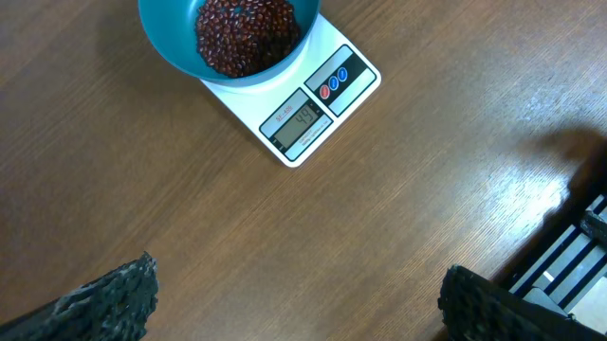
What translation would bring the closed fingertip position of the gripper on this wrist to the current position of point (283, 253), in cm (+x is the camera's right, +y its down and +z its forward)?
(-2.4, 6.2, 26.2)

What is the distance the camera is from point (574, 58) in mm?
370

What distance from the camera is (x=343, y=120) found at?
369 millimetres

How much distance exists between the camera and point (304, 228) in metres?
0.36

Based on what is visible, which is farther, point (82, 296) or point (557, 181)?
point (557, 181)

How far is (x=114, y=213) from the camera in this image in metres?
0.37

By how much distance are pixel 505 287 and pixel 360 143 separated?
228 mm

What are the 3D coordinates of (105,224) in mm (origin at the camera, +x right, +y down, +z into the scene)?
(-238, 63, 366)

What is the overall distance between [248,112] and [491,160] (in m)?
0.29

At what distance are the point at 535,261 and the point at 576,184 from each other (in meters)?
0.11

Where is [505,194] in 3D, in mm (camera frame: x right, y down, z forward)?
(236, 27, 358)

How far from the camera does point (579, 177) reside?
358mm

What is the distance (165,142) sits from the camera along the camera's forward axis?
37.2 centimetres

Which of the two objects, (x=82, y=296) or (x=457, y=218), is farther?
(x=457, y=218)

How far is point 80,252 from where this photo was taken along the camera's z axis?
14.31 inches

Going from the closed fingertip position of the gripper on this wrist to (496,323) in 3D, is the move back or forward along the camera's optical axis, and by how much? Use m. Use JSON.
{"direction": "back", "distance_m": 0.021}

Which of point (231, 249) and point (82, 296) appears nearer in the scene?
point (82, 296)

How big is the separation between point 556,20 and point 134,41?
20.62 inches

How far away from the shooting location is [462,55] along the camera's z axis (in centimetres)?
37.3

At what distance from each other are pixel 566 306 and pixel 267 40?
0.43 meters

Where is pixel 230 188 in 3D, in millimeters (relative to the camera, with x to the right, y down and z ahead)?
(-87, 21, 365)

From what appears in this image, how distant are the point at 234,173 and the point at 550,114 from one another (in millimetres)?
384

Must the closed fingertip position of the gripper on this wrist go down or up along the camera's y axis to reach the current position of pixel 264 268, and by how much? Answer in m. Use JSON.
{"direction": "down", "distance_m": 0.079}

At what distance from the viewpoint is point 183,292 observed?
357 mm

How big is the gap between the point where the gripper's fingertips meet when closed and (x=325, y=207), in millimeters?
267
